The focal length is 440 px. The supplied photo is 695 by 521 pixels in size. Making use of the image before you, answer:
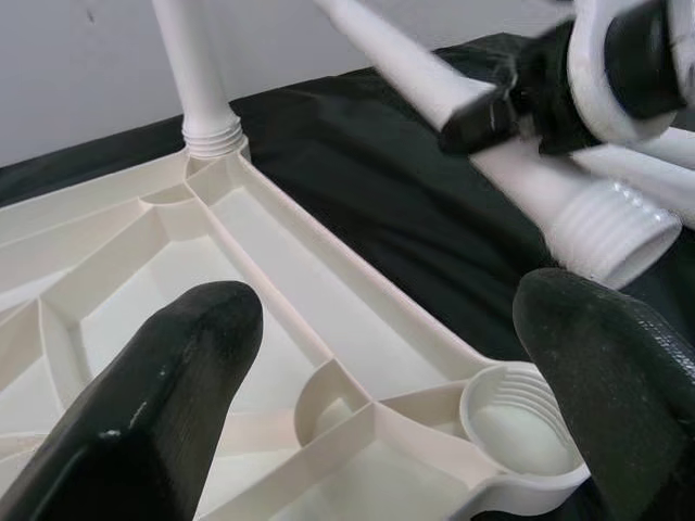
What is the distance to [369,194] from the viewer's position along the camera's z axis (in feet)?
1.39

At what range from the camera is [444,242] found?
362 millimetres

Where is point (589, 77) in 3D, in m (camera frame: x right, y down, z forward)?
(0.099, -0.076, 0.182)

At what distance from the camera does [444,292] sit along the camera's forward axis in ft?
1.04

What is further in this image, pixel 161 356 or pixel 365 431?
pixel 365 431

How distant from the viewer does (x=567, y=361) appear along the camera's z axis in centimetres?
8.2

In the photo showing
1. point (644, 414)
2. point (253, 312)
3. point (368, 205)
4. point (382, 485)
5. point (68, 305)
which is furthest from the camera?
point (368, 205)

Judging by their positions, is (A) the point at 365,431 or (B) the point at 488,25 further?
(B) the point at 488,25

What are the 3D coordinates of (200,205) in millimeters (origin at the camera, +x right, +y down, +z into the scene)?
(-118, -42, 343)

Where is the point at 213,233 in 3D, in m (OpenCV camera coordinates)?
(-0.110, -0.020, 0.349)

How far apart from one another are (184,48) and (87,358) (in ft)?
0.80

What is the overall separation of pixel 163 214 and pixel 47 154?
1.113 feet

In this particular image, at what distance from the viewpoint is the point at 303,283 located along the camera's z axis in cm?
31.7

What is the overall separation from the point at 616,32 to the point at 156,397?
20.9 centimetres

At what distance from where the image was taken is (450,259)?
34.6cm

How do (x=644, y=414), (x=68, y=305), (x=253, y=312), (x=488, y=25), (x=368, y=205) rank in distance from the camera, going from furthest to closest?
(x=488, y=25), (x=368, y=205), (x=68, y=305), (x=253, y=312), (x=644, y=414)

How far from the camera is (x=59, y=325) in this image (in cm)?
29.2

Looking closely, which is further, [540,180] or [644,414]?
[540,180]

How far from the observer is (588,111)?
190 millimetres

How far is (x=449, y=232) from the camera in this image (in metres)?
0.37

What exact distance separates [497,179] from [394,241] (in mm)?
128

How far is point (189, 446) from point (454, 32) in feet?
2.85

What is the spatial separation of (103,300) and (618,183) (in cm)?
33.6
